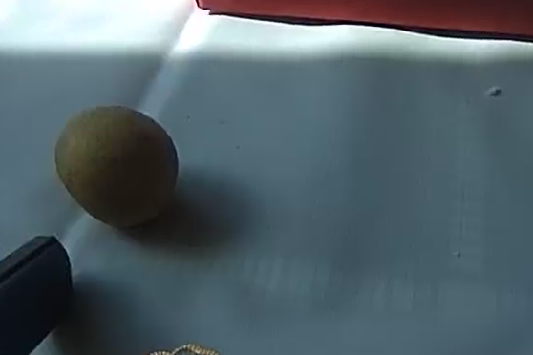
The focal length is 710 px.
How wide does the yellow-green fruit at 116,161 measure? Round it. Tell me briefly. The real-world width of the yellow-green fruit at 116,161 is close to 3 centimetres.
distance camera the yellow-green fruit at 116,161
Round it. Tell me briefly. The yellow-green fruit at 116,161 is at a depth of 15 centimetres.
